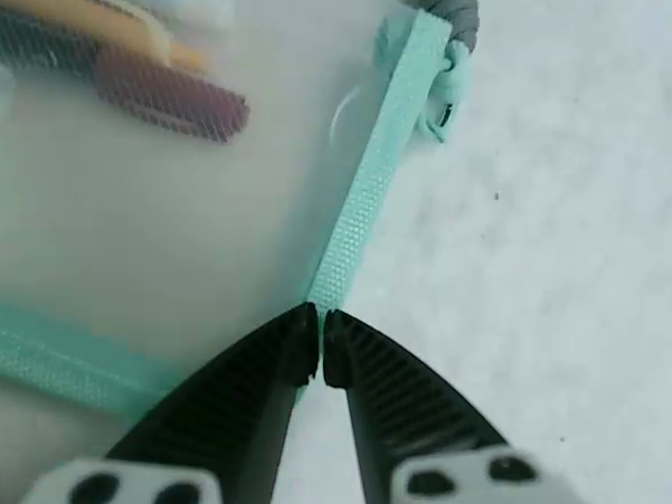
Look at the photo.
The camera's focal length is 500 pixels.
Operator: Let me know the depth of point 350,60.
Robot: 6 in
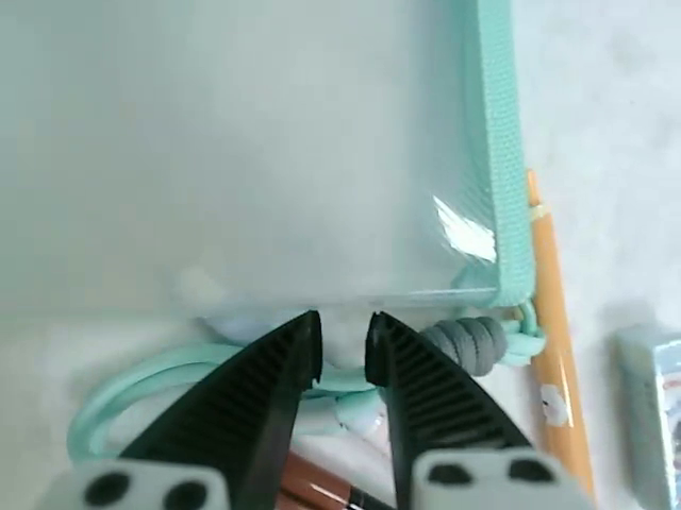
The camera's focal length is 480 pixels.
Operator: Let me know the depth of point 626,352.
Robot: 6 in
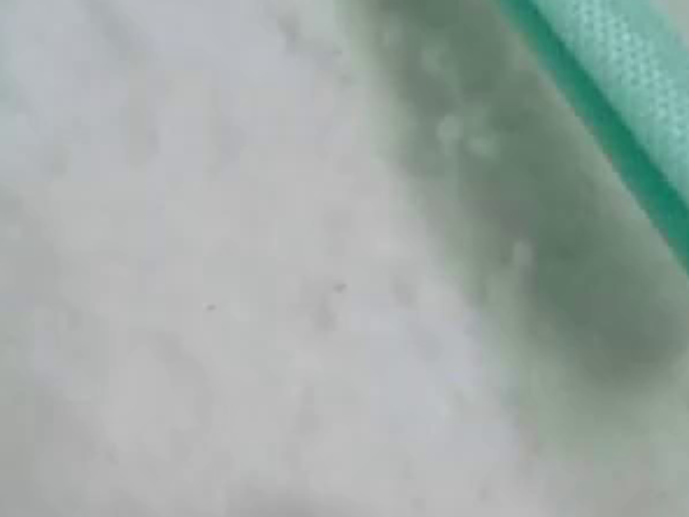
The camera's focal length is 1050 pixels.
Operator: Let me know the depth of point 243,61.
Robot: 7 in
